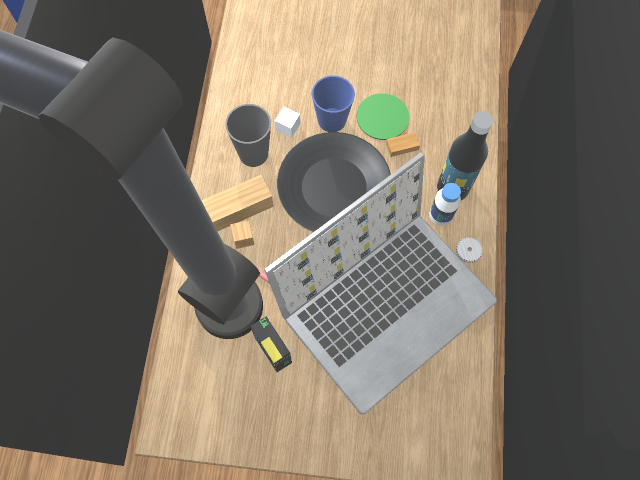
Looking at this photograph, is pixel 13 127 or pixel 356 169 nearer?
pixel 13 127

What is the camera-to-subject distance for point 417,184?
3.545ft

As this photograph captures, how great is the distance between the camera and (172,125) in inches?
75.65

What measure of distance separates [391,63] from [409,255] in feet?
1.33

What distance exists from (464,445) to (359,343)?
0.23 metres

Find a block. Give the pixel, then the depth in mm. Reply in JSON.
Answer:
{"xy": [242, 234], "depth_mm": 1142}

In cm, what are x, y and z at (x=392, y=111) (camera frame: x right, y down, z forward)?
(13.8, -24.4, 126.9)

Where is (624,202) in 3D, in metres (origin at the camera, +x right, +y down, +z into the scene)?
(0.549, -0.068, 1.204)

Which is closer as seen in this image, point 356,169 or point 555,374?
point 356,169

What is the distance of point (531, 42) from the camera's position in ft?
6.56

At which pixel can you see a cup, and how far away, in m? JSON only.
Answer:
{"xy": [332, 99], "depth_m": 1.249}

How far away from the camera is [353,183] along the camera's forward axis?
1214 millimetres

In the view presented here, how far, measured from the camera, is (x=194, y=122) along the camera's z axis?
2179mm

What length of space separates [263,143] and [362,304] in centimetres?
32.3

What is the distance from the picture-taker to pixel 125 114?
56.6 cm

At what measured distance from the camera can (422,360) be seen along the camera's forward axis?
1.09 meters

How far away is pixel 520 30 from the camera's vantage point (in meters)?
2.33

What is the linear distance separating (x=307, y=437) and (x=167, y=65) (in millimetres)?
1155

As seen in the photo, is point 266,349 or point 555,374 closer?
point 266,349
